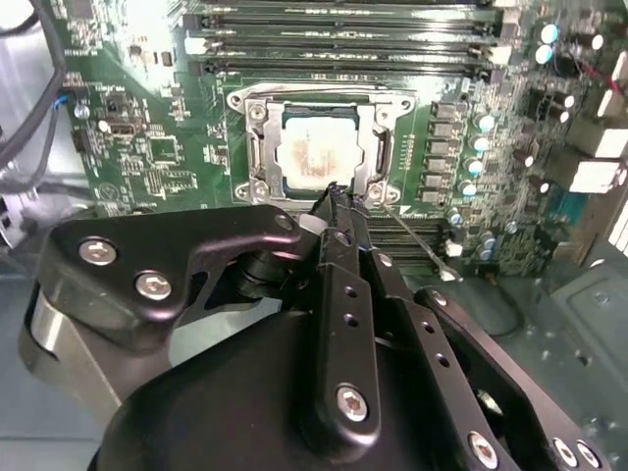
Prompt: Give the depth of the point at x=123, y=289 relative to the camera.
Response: 2.6 inches

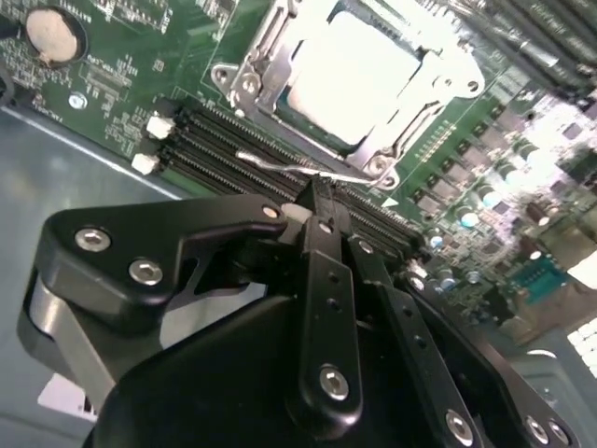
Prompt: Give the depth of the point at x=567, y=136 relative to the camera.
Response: 6.6 inches

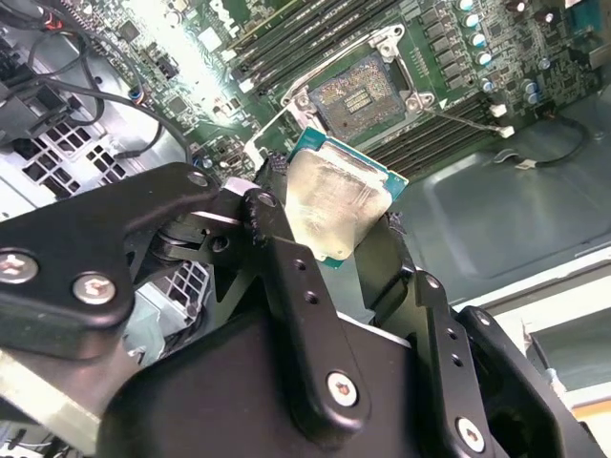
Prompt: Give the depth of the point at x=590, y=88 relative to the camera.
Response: 11.1 inches

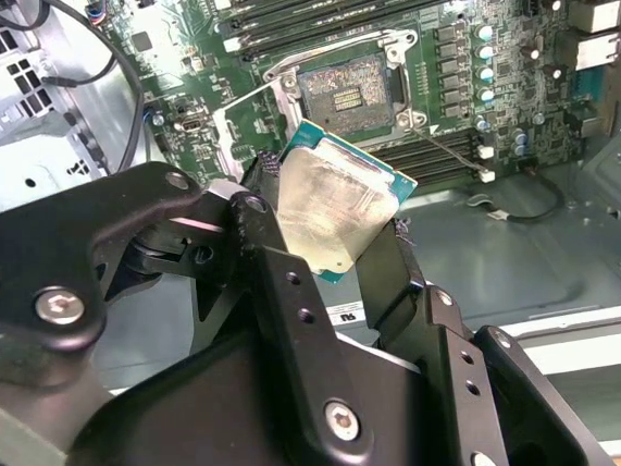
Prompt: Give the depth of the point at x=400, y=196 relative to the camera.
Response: 5.8 inches

